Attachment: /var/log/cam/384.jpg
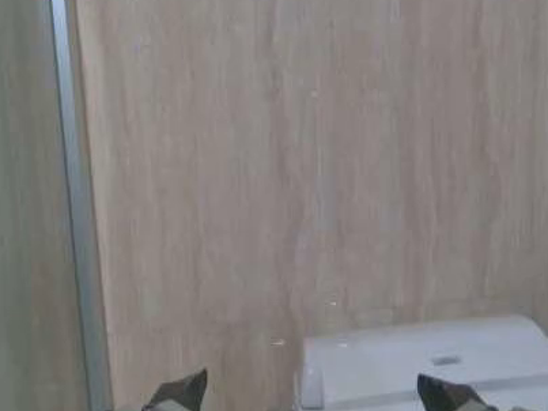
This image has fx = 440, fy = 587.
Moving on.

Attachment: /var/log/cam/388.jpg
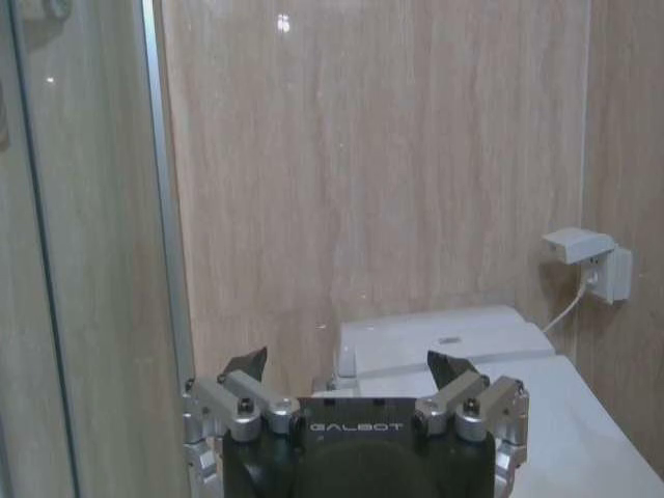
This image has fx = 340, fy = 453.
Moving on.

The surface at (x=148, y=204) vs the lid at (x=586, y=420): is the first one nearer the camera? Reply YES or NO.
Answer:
NO
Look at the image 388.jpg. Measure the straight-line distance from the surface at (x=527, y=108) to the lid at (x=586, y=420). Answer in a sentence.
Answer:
I get 59.2 cm.
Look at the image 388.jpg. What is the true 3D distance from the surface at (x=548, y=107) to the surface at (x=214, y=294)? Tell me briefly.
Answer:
Straight line: 92.3 cm.
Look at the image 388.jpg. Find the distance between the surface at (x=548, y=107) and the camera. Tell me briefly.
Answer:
Estimated at 85.1 cm.
